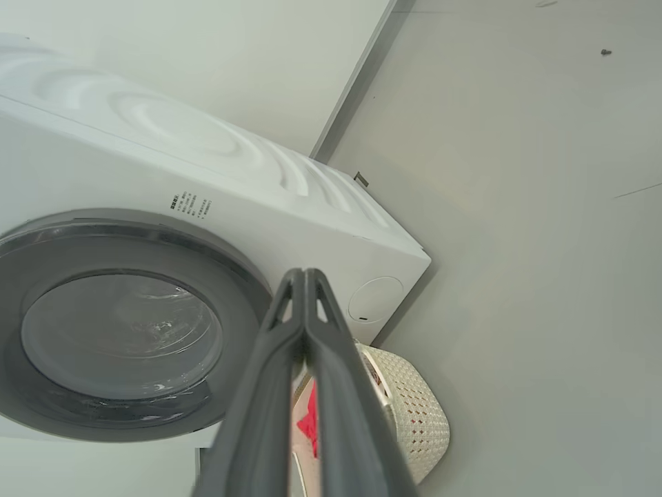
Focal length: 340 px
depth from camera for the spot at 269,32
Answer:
76.4 cm
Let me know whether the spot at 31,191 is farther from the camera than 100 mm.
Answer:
yes
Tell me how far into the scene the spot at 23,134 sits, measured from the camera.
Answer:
26.2 cm
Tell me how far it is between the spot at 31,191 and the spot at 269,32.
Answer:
66.5 cm
